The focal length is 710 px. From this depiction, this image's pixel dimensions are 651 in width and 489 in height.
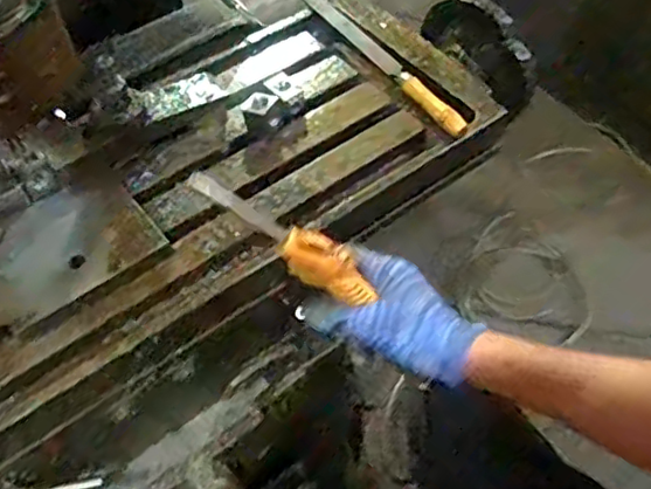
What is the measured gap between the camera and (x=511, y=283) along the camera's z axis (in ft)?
5.351

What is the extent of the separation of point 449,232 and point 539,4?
0.745 meters

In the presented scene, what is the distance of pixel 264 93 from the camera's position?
0.629m

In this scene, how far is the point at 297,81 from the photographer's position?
0.646 m

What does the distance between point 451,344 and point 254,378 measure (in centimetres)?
23.3

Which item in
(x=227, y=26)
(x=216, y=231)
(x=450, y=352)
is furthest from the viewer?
(x=227, y=26)

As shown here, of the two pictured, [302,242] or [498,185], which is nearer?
[302,242]

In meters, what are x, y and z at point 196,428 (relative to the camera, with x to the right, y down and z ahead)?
(-0.118, 0.166, 0.648)

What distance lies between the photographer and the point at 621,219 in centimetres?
188.8

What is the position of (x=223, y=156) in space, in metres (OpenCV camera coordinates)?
(-0.091, -0.079, 0.622)

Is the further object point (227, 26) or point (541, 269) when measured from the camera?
point (541, 269)

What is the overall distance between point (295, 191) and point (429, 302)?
158 mm

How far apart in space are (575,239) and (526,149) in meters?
0.291

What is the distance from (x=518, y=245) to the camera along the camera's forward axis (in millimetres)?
1618

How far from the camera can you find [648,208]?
188.2 centimetres

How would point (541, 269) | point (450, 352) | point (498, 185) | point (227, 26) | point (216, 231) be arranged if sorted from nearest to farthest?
point (450, 352), point (216, 231), point (227, 26), point (541, 269), point (498, 185)

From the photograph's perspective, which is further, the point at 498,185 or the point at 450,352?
the point at 498,185

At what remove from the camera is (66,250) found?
53.3cm

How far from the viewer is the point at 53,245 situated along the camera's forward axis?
535 mm

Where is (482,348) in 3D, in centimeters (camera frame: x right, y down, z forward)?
(11.0, 7.3, 51.4)

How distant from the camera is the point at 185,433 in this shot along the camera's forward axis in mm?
643

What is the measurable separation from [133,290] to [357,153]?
0.235 metres

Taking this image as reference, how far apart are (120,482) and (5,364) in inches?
6.75
